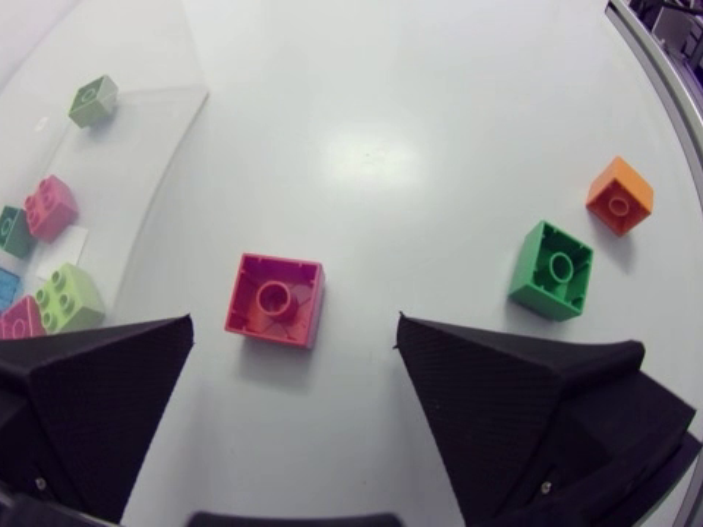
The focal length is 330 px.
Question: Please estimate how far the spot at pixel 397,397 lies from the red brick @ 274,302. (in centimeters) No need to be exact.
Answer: Best guess: 6 cm.

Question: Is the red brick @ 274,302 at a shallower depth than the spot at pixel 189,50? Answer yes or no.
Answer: yes

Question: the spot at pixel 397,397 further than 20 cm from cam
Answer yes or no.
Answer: no

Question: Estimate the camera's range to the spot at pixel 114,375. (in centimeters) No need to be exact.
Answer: 5 cm or so.

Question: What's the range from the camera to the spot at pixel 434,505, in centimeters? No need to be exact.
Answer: Roughly 11 cm from the viewpoint.

